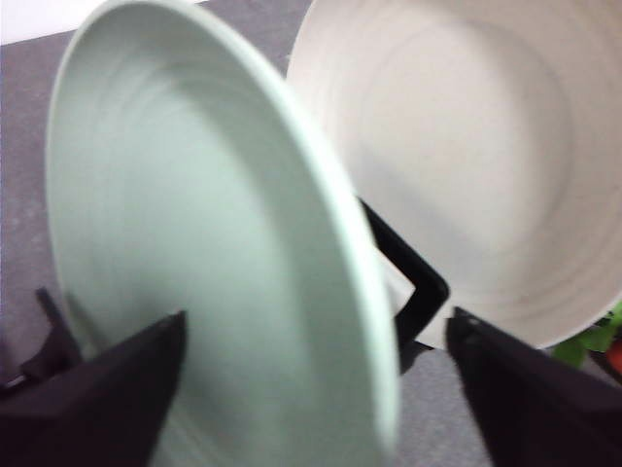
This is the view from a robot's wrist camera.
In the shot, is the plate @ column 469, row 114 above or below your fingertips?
In the shot, the plate @ column 469, row 114 is above the fingertips.
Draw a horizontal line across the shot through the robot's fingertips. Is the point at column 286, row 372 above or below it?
In the shot, the point at column 286, row 372 is below the robot's fingertips.
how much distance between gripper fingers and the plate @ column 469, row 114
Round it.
Close to 15 centimeters.
